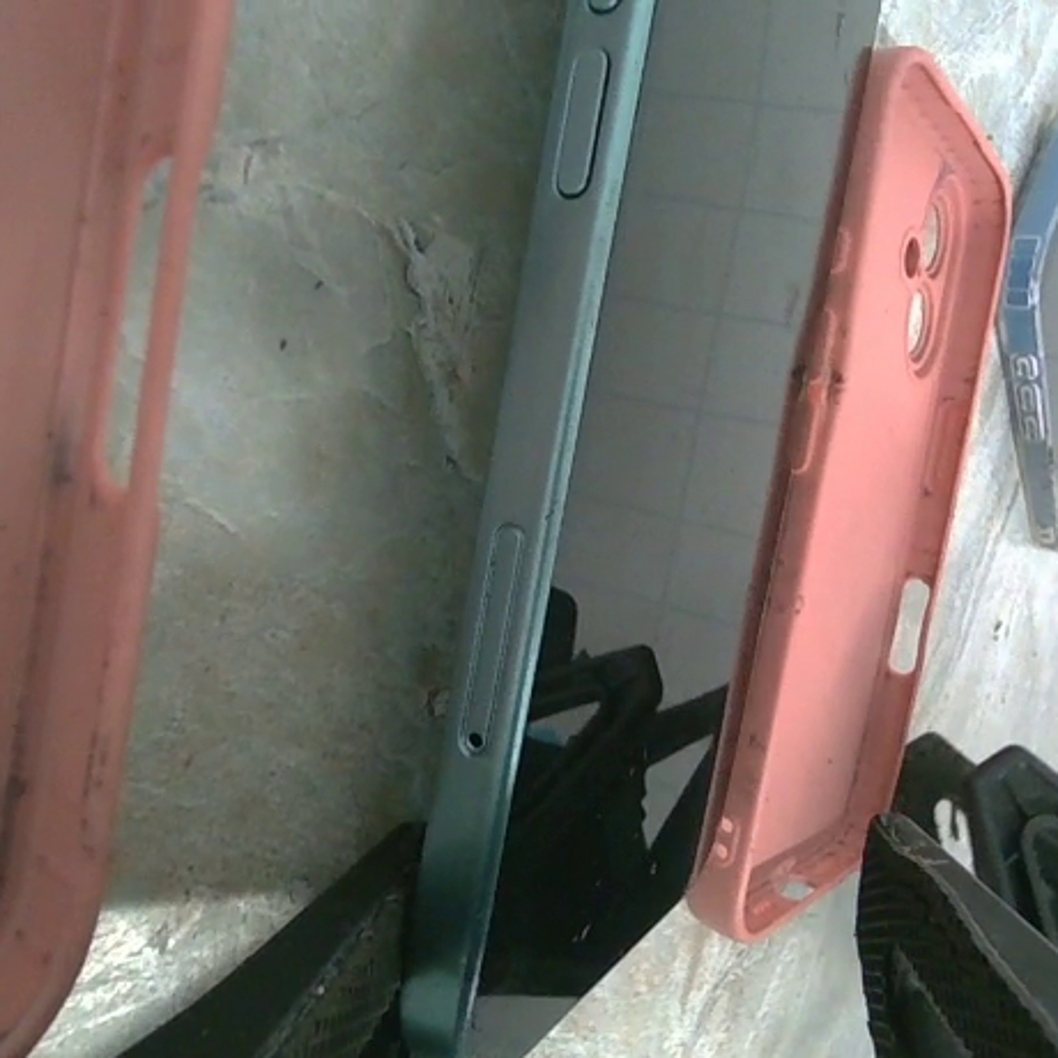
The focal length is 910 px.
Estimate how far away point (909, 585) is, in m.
0.21
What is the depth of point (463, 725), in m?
0.09
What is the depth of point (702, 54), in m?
0.10
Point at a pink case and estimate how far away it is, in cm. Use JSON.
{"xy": [879, 408], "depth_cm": 17.2}
